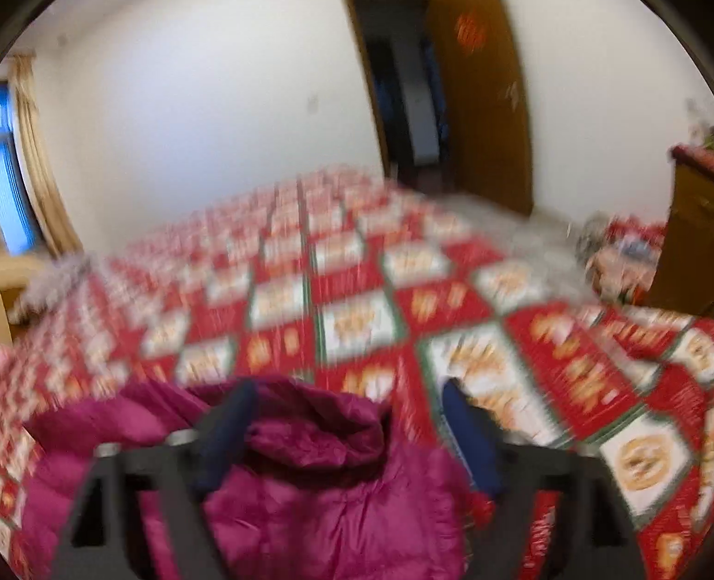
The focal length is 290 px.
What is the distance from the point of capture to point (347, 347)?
269 millimetres

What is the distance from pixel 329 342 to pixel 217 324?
0.572ft

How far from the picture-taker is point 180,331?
13.81 inches

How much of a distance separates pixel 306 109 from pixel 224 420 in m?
2.22

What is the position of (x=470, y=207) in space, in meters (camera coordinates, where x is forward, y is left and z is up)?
(2.176, -0.949, 0.698)

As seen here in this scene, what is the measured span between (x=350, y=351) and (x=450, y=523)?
0.18 metres

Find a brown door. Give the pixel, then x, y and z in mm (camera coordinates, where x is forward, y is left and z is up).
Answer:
(480, 97), at (1687, -974, 1517)

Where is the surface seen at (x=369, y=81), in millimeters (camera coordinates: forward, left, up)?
(1768, -113, 1629)

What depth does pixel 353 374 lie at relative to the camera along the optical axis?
240mm

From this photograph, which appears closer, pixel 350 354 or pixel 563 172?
pixel 350 354

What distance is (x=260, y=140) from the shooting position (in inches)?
70.60

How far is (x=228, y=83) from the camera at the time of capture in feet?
4.89

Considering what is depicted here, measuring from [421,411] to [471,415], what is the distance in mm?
131

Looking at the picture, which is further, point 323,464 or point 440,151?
point 440,151

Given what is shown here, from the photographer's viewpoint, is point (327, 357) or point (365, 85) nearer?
point (327, 357)

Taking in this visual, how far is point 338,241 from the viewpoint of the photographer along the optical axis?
48.4 centimetres

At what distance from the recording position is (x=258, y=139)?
1.78 m

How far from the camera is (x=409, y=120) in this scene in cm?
342.6
